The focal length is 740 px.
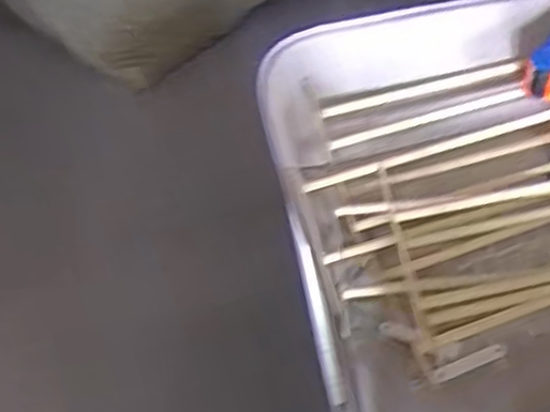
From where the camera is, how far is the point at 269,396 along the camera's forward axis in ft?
7.899

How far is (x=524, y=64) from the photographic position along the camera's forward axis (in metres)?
0.966

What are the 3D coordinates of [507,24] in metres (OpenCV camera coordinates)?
(0.318, -0.253, 0.984)

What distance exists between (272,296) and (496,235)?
150.5 cm

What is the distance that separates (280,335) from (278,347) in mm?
38

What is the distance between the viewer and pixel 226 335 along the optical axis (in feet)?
8.006

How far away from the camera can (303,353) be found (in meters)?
2.390

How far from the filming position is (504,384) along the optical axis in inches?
30.82

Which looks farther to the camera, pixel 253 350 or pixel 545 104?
pixel 253 350

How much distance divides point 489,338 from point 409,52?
1.342ft

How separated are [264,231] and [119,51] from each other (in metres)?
0.728

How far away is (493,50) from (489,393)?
0.475m

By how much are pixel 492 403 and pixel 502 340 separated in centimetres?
7.6

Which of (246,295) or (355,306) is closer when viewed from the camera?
(355,306)

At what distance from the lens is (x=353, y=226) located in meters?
0.926

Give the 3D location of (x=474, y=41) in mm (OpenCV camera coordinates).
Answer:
(272, -228, 991)

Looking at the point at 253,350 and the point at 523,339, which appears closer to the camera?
the point at 523,339

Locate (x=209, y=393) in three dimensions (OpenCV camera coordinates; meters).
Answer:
(-0.204, 0.606, 2.456)

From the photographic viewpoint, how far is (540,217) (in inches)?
35.02

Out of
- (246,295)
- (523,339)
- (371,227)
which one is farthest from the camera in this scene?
(246,295)

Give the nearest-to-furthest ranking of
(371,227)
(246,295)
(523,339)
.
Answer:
1. (523,339)
2. (371,227)
3. (246,295)

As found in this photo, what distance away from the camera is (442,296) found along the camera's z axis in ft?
2.685

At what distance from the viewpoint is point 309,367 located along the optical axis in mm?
2375
